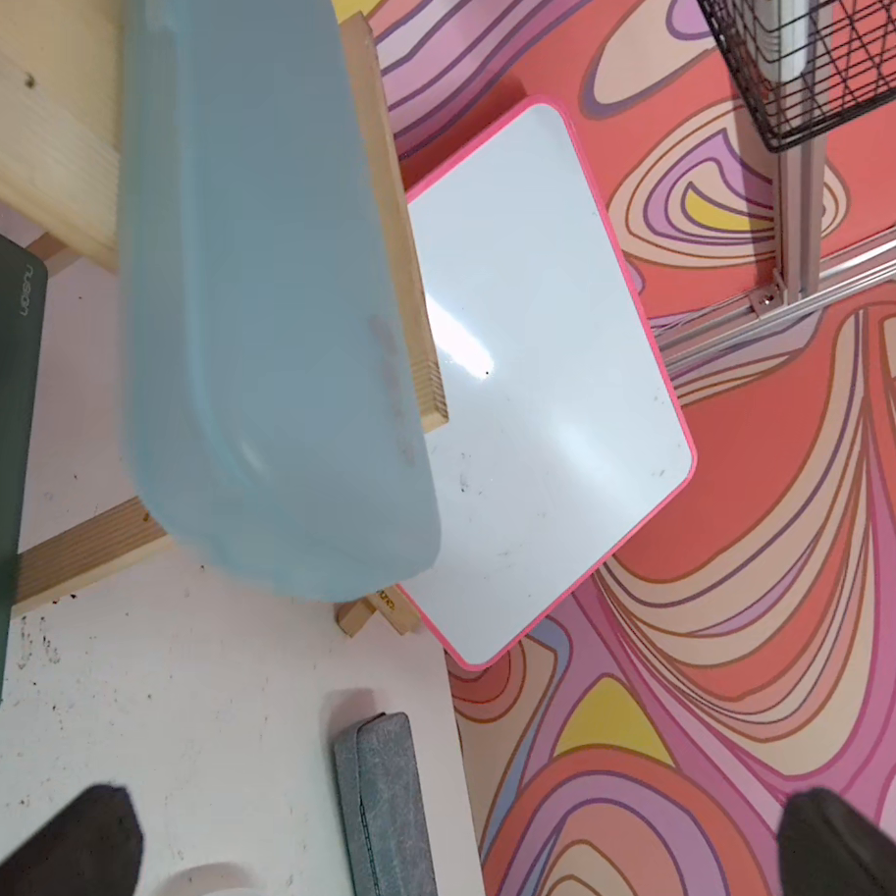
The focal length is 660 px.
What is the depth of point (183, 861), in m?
0.325
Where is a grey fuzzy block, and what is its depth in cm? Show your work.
Position in the image: (374, 751)
Edge pixels: (351, 872), (431, 860)
Size in pixels = sqrt((431 - 351)^2 + (872 - 860)^2) = 81 px
True size: about 5.7 cm
Distance = focal length * true size / size in pixels = 660 * 5.7 / 81 = 46.4 cm
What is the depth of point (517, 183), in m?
0.433
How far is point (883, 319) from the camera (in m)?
0.647
